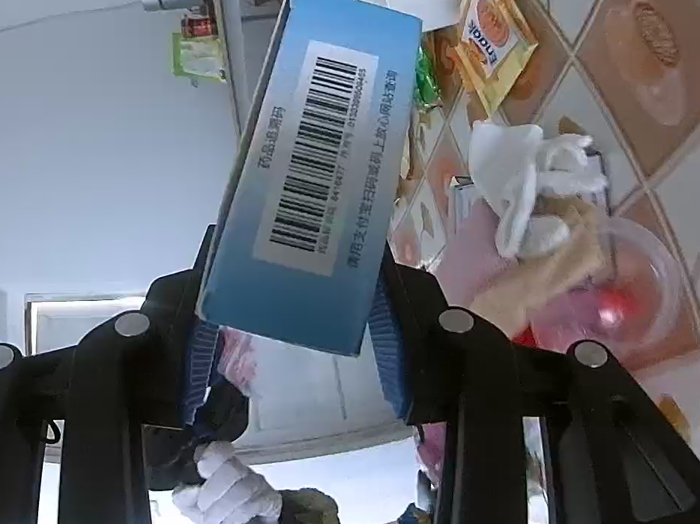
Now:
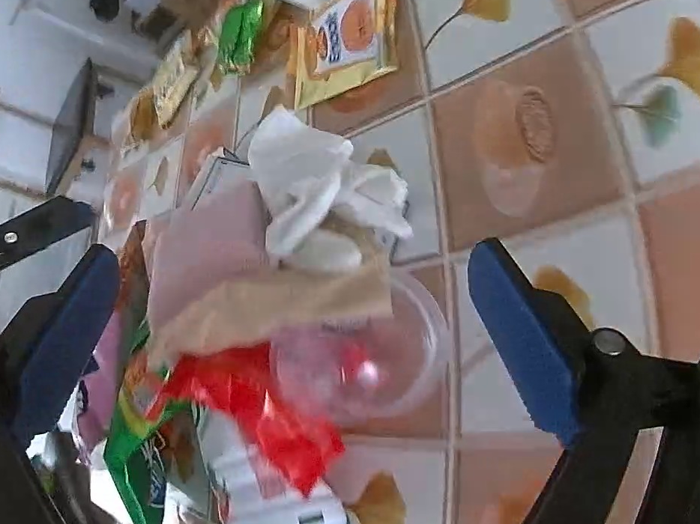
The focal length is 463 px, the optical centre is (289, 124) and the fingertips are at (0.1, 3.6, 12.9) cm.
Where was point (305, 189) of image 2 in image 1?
[511, 190]
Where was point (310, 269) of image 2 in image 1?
[535, 255]
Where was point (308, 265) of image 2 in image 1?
[533, 253]
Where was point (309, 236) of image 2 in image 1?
[528, 228]
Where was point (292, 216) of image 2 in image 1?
[510, 218]
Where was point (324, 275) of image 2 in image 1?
[546, 256]
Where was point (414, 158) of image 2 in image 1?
[588, 112]
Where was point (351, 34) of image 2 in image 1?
[492, 31]
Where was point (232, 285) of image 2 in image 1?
[483, 295]
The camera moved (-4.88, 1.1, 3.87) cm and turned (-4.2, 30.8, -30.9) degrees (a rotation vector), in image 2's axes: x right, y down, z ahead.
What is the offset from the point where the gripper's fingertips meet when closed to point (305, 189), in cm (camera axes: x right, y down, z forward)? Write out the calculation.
Match in image 1: (511, 190)
Lens distortion: too large to triangulate
Depth by eye ≈ 23.8 cm
Right of the camera = (x - centre x) * depth / focal length = (305 - 289) * 23.8 / 463 = 0.8 cm
Down from the camera = (y - centre y) * depth / focal length = (189 - 124) * 23.8 / 463 = 3.3 cm
From the fingertips = (right, down, depth) - fingertips = (0.8, 3.3, 23.8) - (0.1, 3.6, 12.9) = (0.7, -0.3, 10.9) cm
Between the fingers? no
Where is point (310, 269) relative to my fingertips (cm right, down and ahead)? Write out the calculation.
Match in image 1: (535, 255)
Lens distortion: too large to triangulate
Depth by eye ≈ 19.9 cm
Right of the camera ≈ 0.9 cm
Down from the camera ≈ 6.5 cm
From the fingertips = (right, down, depth) - fingertips = (0.9, 6.5, 19.9) - (0.1, 3.6, 12.9) = (0.8, 2.9, 7.0) cm
Between the fingers? no
